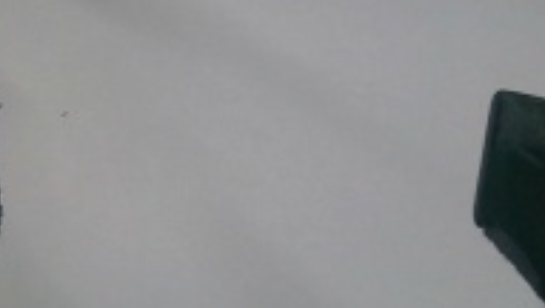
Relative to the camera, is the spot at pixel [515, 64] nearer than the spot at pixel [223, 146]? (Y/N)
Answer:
N
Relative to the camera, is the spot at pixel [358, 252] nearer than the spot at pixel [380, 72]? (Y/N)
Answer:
Y
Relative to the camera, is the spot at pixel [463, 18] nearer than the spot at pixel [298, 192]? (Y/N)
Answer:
N
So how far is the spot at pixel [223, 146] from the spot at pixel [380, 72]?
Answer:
103 mm
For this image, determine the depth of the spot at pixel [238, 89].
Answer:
257 mm
